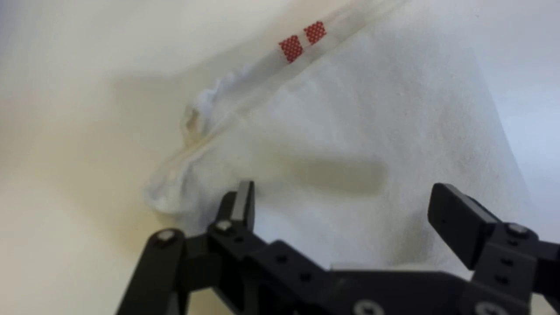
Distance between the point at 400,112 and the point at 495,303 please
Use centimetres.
The distance is about 11.4 centimetres.
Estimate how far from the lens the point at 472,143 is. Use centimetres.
18.0 centimetres from the camera.
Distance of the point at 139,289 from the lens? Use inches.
About 3.3 inches from the camera.
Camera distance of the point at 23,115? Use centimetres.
17.6 centimetres from the camera.
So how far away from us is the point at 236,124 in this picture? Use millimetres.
Around 159 millimetres.
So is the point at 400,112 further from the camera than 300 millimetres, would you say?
No
